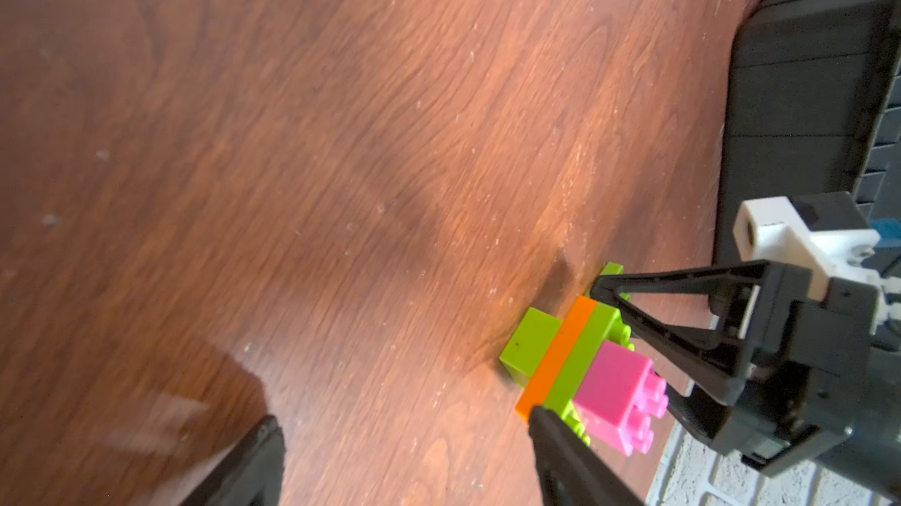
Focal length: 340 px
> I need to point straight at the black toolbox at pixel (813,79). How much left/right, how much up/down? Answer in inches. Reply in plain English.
13.7 inches to the right and 2.7 inches up, roughly.
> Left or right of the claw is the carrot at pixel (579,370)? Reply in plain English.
Looks like right.
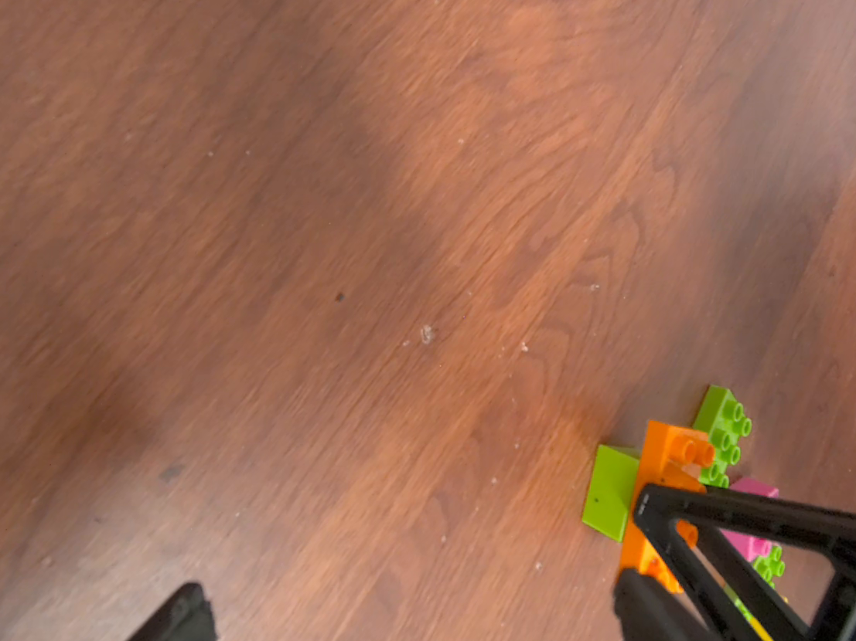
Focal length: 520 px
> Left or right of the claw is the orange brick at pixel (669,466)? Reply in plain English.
Looks like right.
